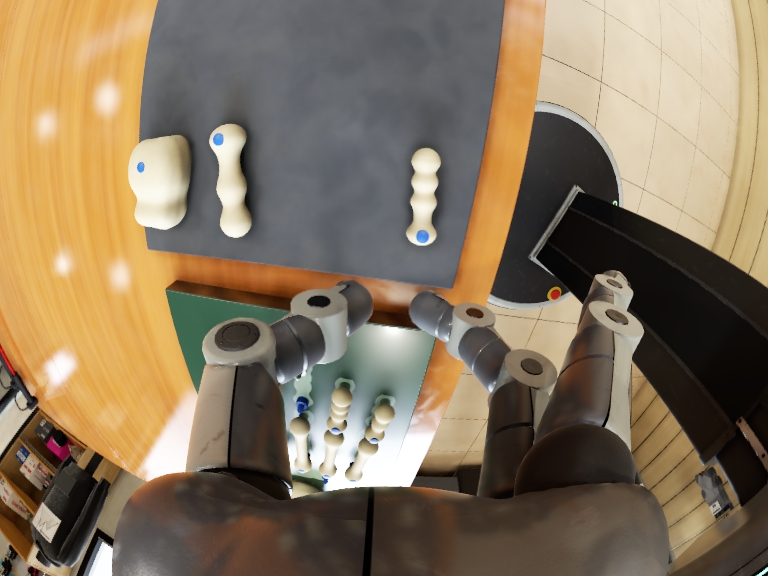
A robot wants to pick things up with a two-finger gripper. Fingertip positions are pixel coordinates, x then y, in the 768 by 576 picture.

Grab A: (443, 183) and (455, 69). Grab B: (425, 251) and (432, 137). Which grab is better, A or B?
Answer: B

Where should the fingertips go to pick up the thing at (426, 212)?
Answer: [[392, 193], [451, 198]]

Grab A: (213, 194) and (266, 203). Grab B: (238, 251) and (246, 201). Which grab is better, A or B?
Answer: A

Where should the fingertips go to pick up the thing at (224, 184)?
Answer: [[214, 183], [261, 177]]

